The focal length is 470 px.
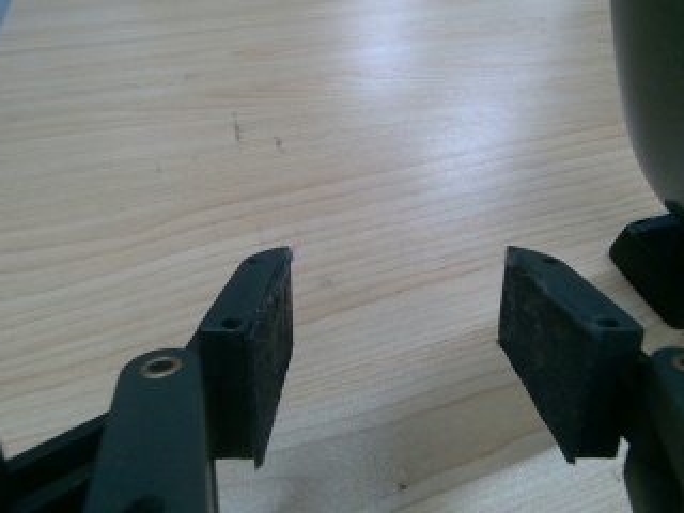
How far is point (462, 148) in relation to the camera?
252 millimetres

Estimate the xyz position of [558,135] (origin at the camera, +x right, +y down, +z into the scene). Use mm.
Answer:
(124, -69, 261)

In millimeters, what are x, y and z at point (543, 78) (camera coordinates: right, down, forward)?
(135, -120, 307)

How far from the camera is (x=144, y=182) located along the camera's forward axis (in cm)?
23.1

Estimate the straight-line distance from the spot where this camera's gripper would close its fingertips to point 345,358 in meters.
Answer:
0.060

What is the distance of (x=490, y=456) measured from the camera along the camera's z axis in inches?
5.58

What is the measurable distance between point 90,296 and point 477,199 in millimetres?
174

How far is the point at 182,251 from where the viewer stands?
7.89 inches

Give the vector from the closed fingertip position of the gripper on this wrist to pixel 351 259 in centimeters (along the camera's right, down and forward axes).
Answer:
(-0.8, -0.6, 8.3)

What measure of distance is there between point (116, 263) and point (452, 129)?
18.8cm

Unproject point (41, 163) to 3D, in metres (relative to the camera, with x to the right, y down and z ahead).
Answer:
(-0.156, -0.048, 0.242)

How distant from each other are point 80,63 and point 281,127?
16.3 cm

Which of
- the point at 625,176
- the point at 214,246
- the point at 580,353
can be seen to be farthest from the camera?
the point at 625,176

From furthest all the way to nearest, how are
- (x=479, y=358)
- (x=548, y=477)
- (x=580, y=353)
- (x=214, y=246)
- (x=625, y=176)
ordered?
(x=625, y=176) → (x=214, y=246) → (x=479, y=358) → (x=548, y=477) → (x=580, y=353)

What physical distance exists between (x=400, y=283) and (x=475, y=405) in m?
0.056

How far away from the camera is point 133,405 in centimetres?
6.2

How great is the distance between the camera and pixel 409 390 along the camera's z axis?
15.7 cm

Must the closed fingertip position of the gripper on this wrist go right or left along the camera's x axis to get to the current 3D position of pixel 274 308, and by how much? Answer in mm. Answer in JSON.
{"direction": "left", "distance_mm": 25}

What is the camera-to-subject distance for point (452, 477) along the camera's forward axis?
0.138 m

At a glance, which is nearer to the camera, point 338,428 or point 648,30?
point 648,30

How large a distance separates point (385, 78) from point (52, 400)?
0.256 metres

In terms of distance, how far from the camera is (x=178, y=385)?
6.5cm

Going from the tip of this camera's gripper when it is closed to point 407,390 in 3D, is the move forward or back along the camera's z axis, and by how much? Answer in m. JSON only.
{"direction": "forward", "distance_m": 0.043}

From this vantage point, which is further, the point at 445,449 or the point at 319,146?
the point at 319,146

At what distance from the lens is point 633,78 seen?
0.116 metres

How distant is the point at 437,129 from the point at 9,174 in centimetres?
22.7

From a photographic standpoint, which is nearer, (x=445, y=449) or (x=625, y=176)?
(x=445, y=449)
